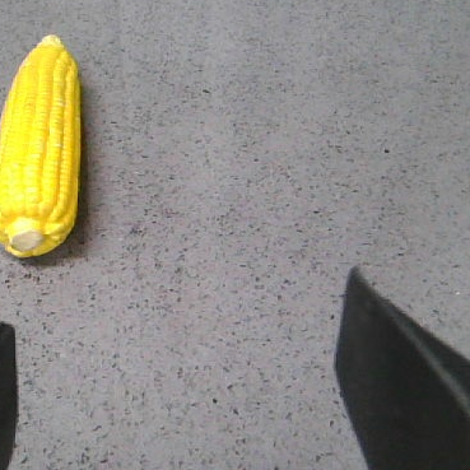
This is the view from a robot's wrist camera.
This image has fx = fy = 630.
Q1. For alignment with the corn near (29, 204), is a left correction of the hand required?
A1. yes

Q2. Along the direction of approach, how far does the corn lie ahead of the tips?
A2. It's 0.19 metres.

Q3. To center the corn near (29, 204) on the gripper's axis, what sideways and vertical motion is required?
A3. Move 0.07 metres to the left and 0.05 metres down.

